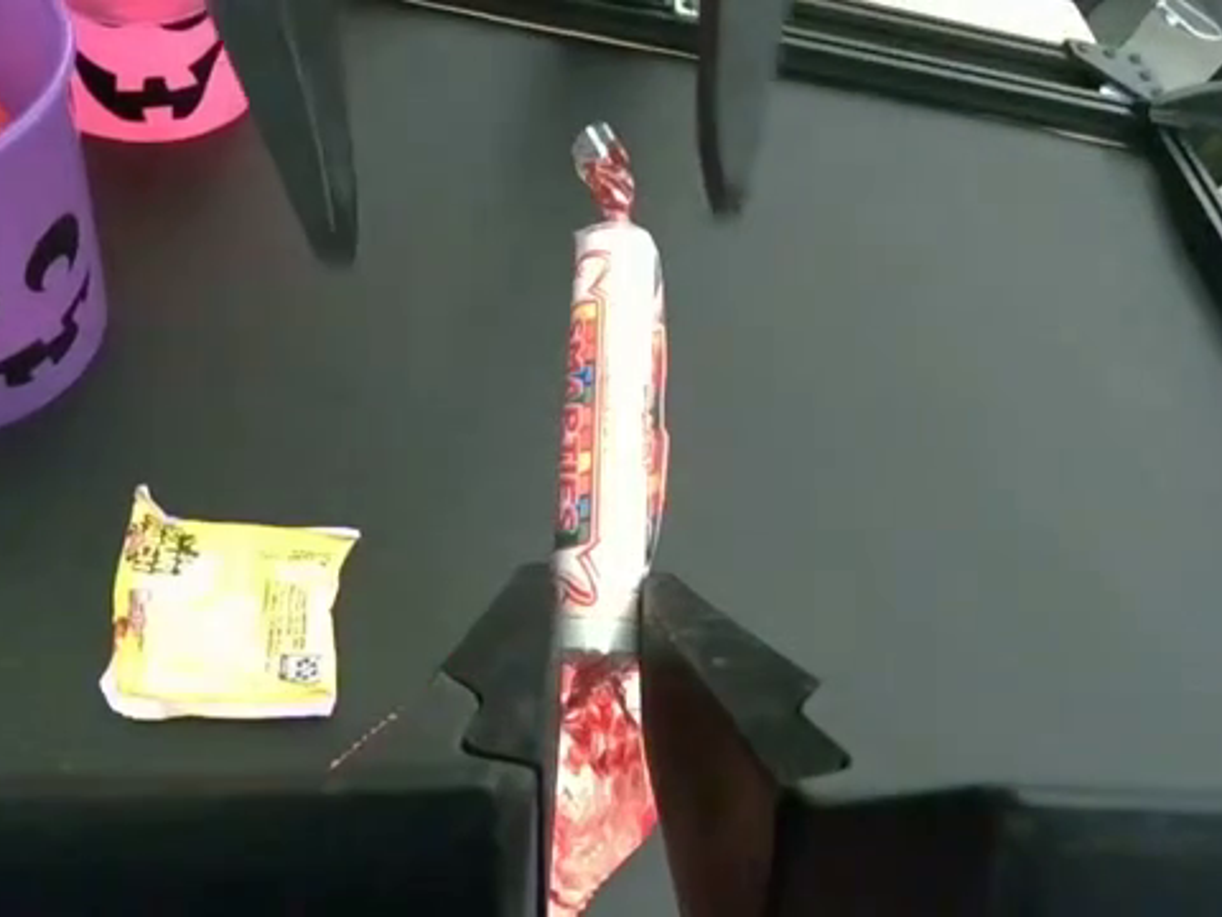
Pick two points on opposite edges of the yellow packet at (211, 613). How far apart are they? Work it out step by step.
Physical size ≈ 6.9 cm
Opposite edges: (115, 599), (331, 631)
Apparent size = sqrt((331 - 115)^2 + (631 - 599)^2) = 218 px
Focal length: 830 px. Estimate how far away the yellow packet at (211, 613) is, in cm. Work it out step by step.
Distance from the camera = focal length * physical size / apparent size = 830 * 6.9 / 218 = 26.3 cm
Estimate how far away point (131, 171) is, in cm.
37.2
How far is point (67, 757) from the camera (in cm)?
24.2
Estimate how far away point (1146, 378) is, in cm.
42.1
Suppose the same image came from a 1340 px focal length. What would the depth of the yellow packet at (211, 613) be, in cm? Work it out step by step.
Distance from the camera = focal length * physical size / apparent size = 1340 * 6.9 / 218 = 42.4 cm
